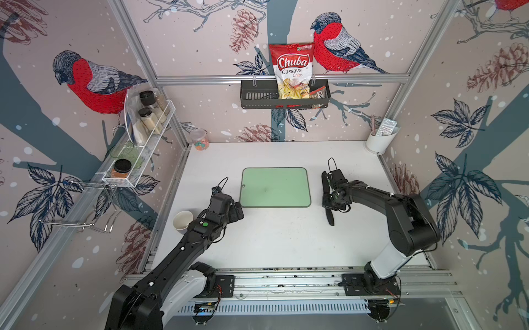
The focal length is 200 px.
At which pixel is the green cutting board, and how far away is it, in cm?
(261, 187), 101.0 cm
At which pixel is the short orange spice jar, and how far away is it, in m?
(121, 167), 0.600 m
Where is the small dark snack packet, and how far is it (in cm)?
(320, 93), 87.0 cm
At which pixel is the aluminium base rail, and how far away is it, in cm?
(260, 284), 75.9 cm
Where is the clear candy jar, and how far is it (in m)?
(200, 141), 1.189 m
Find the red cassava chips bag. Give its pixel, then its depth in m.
(292, 63), 0.805 m
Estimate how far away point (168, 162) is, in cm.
117.4
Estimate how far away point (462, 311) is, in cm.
70.3
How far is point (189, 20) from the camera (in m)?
0.785
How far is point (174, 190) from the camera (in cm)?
104.9
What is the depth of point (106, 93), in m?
0.710
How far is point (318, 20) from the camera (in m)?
0.802
